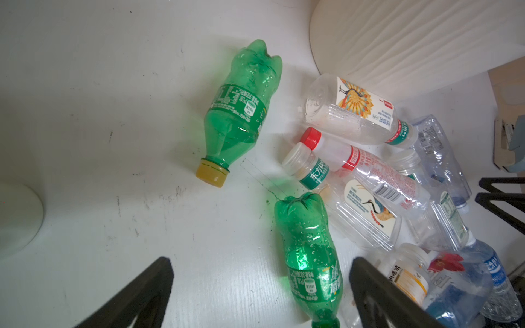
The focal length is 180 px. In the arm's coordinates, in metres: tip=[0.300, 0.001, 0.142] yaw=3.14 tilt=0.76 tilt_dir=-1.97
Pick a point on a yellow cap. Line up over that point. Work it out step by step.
Yellow cap: pixel (212, 173)
Where the gripper would land: (220, 236)
Offset right in the picture ≈ -0.018 m
Offset up in the picture ≈ 0.061 m
Picture right, in the arm's axes = (cos(yaw), sin(yaw)) = (cos(3.14), sin(3.14)) = (-1.000, 0.002)
Picture up, in the arm's axes = (-sin(yaw), cos(yaw)) = (-0.002, -1.000)
Move = offset right × picture right + offset up × picture up = -0.018 × (-1.000, 0.002) + 0.061 × (-0.002, -1.000) = (0.018, -0.061) m
Target = tip + move = (0.300, 0.001) + (0.018, -0.061) = (0.318, -0.060) m
Distance to move = √(0.018² + (-0.061)²) = 0.064 m
Lined up before the move (within 0.02 m)? 0.064 ≥ 0.02, so no
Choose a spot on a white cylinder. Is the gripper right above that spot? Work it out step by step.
White cylinder: pixel (402, 47)
Where the gripper would land: (220, 236)
Offset right in the picture ≈ 0.176 m
Offset up in the picture ≈ 0.194 m
Picture right, in the arm's axes = (cos(yaw), sin(yaw)) = (cos(3.14), sin(3.14)) = (-1.000, 0.002)
Picture up, in the arm's axes = (-sin(yaw), cos(yaw)) = (-0.002, -1.000)
Move = offset right × picture right + offset up × picture up = 0.176 × (-1.000, 0.002) + 0.194 × (-0.002, -1.000) = (-0.176, -0.194) m
Target = tip + move = (0.300, 0.001) + (-0.176, -0.194) = (0.124, -0.193) m
Distance to move = √((-0.176)² + (-0.194)²) = 0.262 m
Lined up (within 0.02 m)? 0.262 ≥ 0.02, so no
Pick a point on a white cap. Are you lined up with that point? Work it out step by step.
White cap: pixel (403, 160)
Where the gripper would land: (220, 236)
Offset right in the picture ≈ 0.289 m
Offset up in the picture ≈ 0.100 m
Picture right, in the arm's axes = (cos(yaw), sin(yaw)) = (cos(3.14), sin(3.14)) = (-1.000, 0.002)
Picture up, in the arm's axes = (-sin(yaw), cos(yaw)) = (-0.002, -1.000)
Move = offset right × picture right + offset up × picture up = 0.289 × (-1.000, 0.002) + 0.100 × (-0.002, -1.000) = (-0.289, -0.099) m
Target = tip + move = (0.300, 0.001) + (-0.289, -0.099) = (0.011, -0.098) m
Distance to move = √((-0.289)² + (-0.099)²) = 0.305 m
Lined up (within 0.02 m)? 0.305 ≥ 0.02, so no
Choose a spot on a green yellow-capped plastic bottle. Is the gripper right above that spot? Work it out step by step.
Green yellow-capped plastic bottle: pixel (236, 115)
Where the gripper would land: (220, 236)
Offset right in the picture ≈ 0.000 m
Offset up in the picture ≈ 0.113 m
Picture right, in the arm's axes = (cos(yaw), sin(yaw)) = (cos(3.14), sin(3.14)) = (-1.000, 0.002)
Picture up, in the arm's axes = (-sin(yaw), cos(yaw)) = (-0.002, -1.000)
Move = offset right × picture right + offset up × picture up = 0.000 × (-1.000, 0.002) + 0.113 × (-0.002, -1.000) = (0.000, -0.113) m
Target = tip + move = (0.300, 0.001) + (0.000, -0.113) = (0.300, -0.112) m
Distance to move = √(0.000² + (-0.113)²) = 0.113 m
Lined up (within 0.02 m)? 0.113 ≥ 0.02, so no
